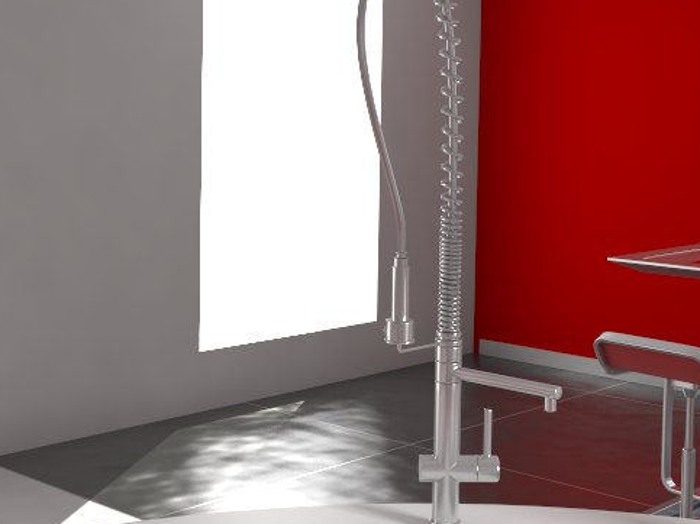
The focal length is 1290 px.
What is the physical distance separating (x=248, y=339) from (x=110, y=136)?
1408 mm

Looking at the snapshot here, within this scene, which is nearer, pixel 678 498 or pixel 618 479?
pixel 678 498

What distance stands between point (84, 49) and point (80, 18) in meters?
0.14

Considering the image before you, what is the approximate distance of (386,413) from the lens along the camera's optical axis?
252 inches

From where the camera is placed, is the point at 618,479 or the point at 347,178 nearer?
the point at 618,479

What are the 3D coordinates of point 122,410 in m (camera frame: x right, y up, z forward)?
(-1.05, -0.68, 6.03)

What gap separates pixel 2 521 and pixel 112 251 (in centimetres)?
153

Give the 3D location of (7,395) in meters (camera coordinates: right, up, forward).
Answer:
(-1.46, -0.57, 5.57)

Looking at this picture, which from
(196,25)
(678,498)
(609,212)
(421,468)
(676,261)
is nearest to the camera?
(421,468)

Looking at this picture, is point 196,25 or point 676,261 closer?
point 676,261

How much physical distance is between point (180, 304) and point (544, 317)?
2.40 m

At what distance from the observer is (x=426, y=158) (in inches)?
294

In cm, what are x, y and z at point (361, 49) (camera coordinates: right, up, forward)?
(2, 30, 179)

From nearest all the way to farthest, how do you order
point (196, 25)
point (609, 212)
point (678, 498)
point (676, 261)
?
point (676, 261) < point (678, 498) < point (196, 25) < point (609, 212)

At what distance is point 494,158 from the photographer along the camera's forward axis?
7.73 meters

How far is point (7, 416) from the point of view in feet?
18.3

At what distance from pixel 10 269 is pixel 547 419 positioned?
265 cm

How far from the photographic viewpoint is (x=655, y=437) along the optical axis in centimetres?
603

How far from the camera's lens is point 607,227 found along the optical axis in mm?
7244

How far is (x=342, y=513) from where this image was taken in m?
2.11

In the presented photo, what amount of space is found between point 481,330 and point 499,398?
1195 mm

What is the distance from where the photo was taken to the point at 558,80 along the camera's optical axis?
290 inches

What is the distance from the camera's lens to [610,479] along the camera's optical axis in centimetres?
536
